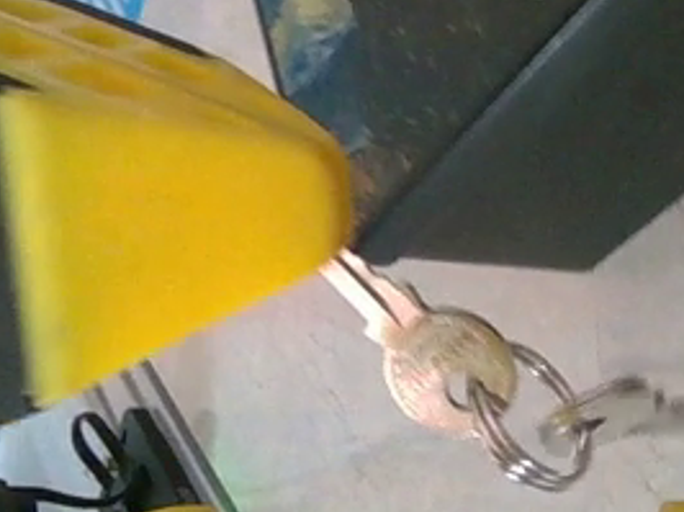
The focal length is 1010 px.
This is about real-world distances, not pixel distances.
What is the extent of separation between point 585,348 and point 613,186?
0.204ft

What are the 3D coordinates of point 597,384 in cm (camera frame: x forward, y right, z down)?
(28.5, 7.3, 3.6)

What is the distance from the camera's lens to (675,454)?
10.32 inches

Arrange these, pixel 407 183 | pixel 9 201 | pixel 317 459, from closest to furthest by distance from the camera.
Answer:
pixel 9 201 < pixel 407 183 < pixel 317 459

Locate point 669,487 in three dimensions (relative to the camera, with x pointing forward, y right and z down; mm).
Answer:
(263, 86, 60)

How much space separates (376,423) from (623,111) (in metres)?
0.190

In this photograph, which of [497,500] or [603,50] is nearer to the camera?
[603,50]

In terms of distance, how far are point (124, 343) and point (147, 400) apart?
17.70 inches

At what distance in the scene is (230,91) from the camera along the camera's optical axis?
0.431 feet

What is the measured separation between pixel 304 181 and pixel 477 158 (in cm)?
10.6

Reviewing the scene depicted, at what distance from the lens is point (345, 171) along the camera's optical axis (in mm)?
123

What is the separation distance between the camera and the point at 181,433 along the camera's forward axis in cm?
51.7

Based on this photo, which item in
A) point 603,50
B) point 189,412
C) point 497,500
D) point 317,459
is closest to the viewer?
point 603,50

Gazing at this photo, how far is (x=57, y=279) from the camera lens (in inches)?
4.28

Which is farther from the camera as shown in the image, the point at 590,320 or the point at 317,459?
the point at 317,459

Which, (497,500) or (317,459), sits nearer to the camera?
(497,500)

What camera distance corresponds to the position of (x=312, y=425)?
1.350ft

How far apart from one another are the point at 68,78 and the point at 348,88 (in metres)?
0.135

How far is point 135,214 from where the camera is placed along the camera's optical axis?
11.0 cm

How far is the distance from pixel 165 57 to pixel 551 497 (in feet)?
0.678

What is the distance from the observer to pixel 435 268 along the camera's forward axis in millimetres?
352

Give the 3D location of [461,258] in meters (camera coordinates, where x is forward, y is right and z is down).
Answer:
(0.261, 0.031, 0.000)

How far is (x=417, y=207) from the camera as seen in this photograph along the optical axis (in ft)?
0.755
